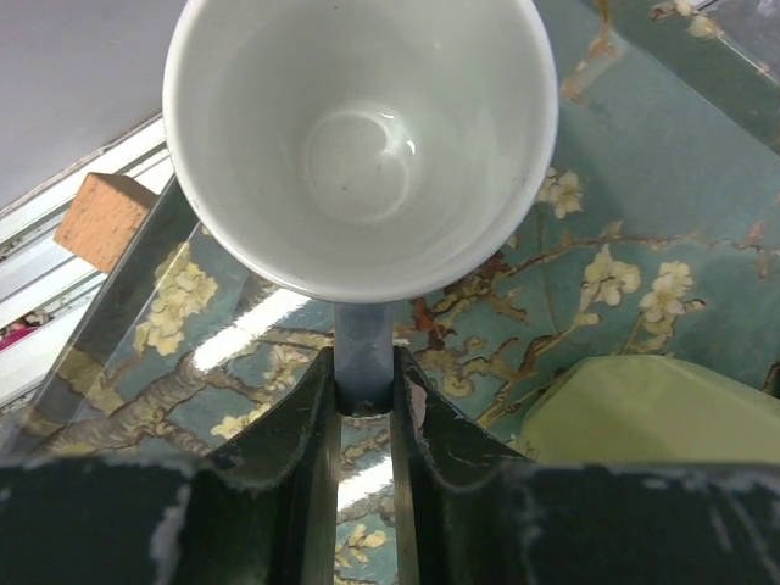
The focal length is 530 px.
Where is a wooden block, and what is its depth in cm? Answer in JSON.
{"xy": [111, 206], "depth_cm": 19.0}
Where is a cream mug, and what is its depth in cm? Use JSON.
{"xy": [362, 110], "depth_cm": 13.5}
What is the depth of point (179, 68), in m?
0.094
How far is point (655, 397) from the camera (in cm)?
12.9
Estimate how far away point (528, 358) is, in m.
0.198
